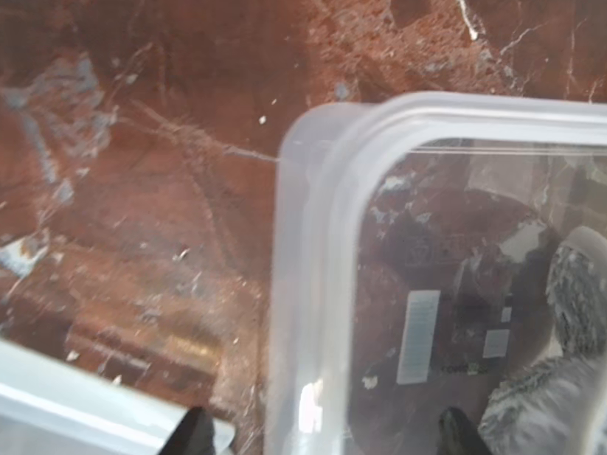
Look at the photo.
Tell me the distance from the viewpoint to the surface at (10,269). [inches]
Approximately 5.8 in
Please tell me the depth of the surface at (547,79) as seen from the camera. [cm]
Approximately 17.6 cm
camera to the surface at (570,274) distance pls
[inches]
Approximately 6.7 in
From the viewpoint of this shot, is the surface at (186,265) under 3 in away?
No
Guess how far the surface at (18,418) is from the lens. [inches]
Approximately 6.3 in
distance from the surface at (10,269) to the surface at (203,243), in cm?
Approximately 5.3 cm
